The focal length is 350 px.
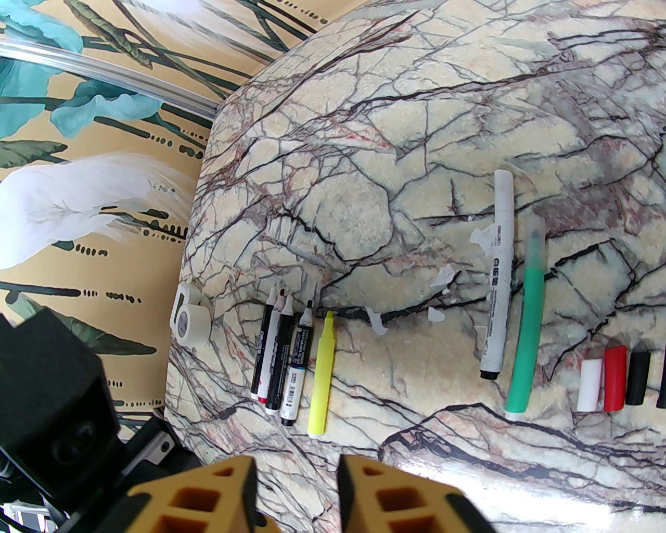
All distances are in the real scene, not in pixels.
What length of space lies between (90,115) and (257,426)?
0.70 metres

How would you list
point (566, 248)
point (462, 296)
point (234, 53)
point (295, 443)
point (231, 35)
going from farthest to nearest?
point (234, 53)
point (231, 35)
point (295, 443)
point (462, 296)
point (566, 248)

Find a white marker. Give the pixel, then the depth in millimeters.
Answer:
(497, 276), 202 millimeters

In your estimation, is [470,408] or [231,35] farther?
[231,35]

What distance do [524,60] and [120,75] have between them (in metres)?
0.78

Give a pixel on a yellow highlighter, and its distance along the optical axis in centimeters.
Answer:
(320, 375), 31.3 centimeters

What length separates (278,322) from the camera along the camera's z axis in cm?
37.3

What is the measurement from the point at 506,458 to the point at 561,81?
28.3cm

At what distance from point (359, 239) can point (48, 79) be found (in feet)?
2.52

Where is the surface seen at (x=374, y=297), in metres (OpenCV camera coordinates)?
(0.064, 0.024, 0.299)

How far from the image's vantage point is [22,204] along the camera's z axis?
0.52 meters

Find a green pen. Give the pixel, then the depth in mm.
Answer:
[528,317], 180 mm

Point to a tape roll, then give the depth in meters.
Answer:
[192,322], 0.508 meters

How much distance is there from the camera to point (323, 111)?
40.8 centimetres

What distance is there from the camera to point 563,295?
6.83 inches

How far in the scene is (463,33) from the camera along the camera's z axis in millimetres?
256

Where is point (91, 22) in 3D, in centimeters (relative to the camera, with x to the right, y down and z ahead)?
(-41.0, -48.6, 44.2)

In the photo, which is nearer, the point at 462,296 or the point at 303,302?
the point at 462,296

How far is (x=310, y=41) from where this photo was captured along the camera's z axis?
0.47m

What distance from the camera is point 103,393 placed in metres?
0.08

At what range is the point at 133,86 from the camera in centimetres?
65.3
